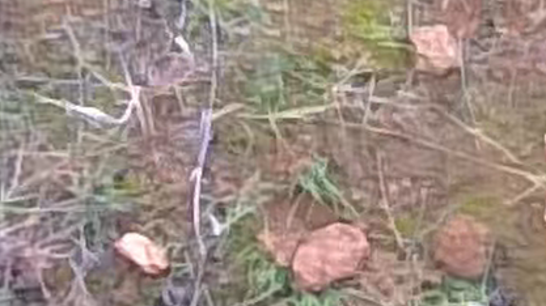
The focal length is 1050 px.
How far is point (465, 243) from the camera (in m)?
0.70
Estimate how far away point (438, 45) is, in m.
0.69
